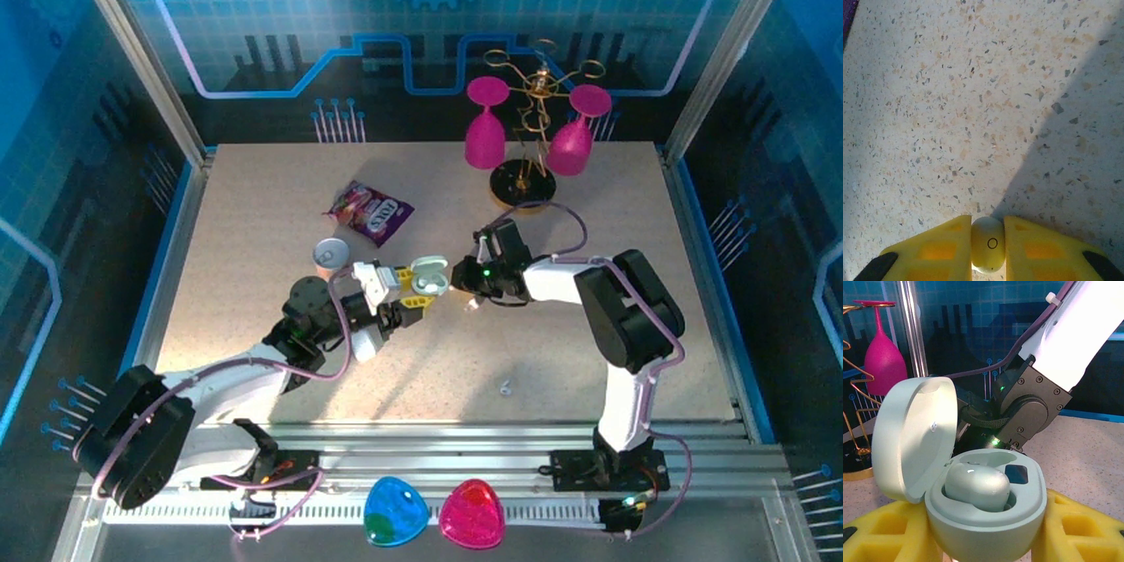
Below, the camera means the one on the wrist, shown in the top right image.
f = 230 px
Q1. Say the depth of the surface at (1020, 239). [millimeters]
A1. 70 millimeters

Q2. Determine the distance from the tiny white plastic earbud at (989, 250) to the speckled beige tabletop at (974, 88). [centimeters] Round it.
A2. 7 centimeters

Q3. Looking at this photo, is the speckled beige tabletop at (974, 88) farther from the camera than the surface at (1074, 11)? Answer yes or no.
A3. yes

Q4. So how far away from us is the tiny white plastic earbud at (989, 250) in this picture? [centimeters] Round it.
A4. 9 centimeters

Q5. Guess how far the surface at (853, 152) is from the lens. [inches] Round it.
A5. 7 inches

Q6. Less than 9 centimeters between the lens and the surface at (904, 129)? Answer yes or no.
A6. no

